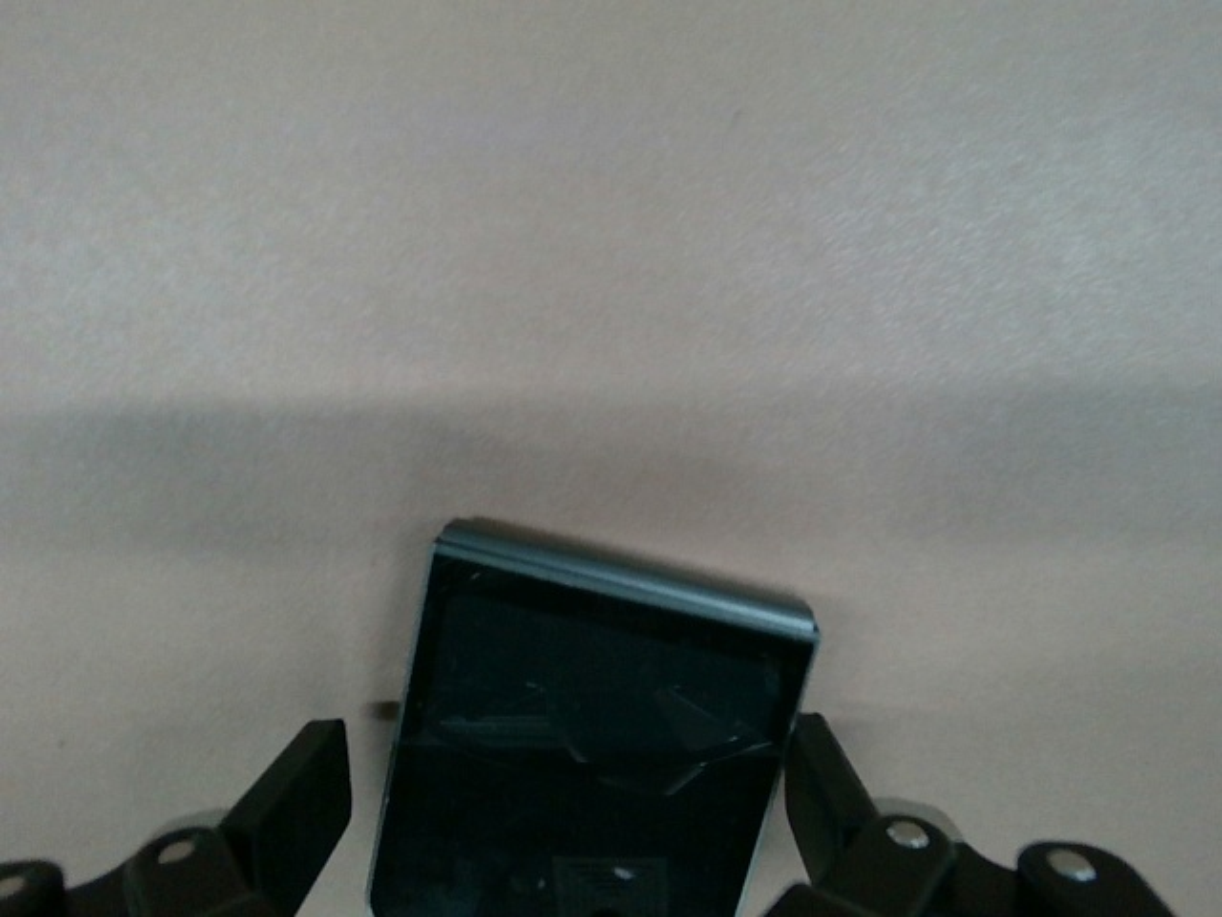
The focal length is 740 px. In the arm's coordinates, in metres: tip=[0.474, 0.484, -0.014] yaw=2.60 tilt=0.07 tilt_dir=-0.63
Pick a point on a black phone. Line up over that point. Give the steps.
Black phone: pixel (594, 767)
Spot straight below the gripper: (567, 730)
Error right in the image ≈ 0.009 m
Error up in the image ≈ 0.007 m, after correcting for the viewing angle (in raw pixels, the point is below the landing spot)
Image right, in the arm's axes = (cos(yaw), sin(yaw)) = (cos(2.60), sin(2.60)) = (-0.857, 0.516)
Image up, in the arm's axes = (-sin(yaw), cos(yaw)) = (-0.516, -0.857)
Move = error right × image right + error up × image up = 0.009 × (-0.857, 0.516) + 0.007 × (-0.516, -0.857) = (-0.011, -0.001) m
Goal = tip + move = (0.474, 0.484) + (-0.011, -0.001) = (0.463, 0.483) m
Length of the move = √((-0.011)² + (-0.001)²) = 0.011 m
Lined up already (within 0.02 m)? 0.011 < 0.02, so yes
